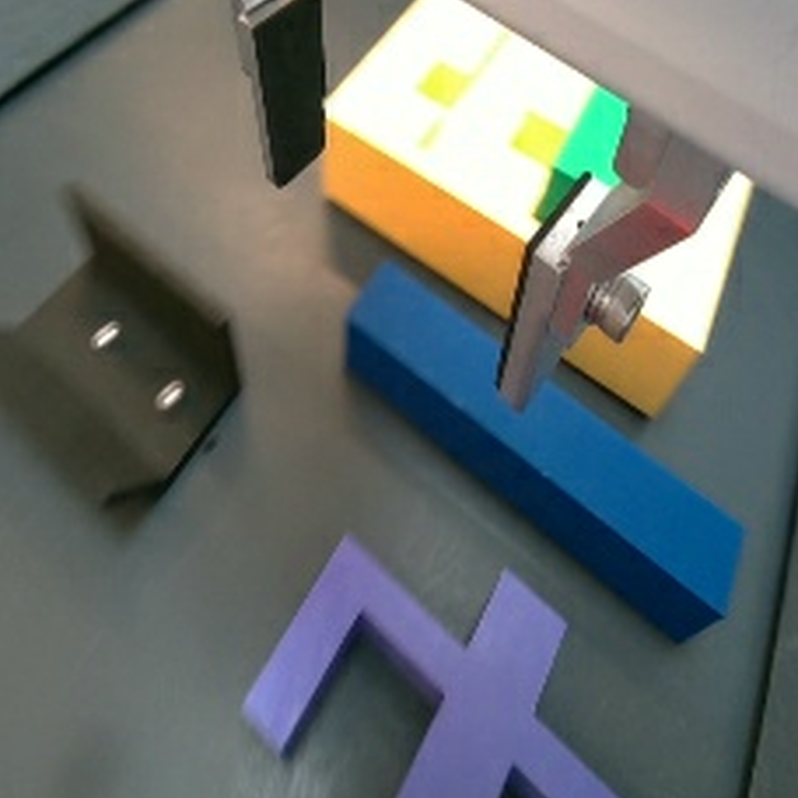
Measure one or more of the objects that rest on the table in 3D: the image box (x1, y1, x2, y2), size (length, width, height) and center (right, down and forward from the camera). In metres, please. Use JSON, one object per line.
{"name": "blue rectangular block", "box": [346, 266, 746, 640], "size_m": [0.195, 0.040, 0.036], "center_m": [0.062, 0.013, 0.282]}

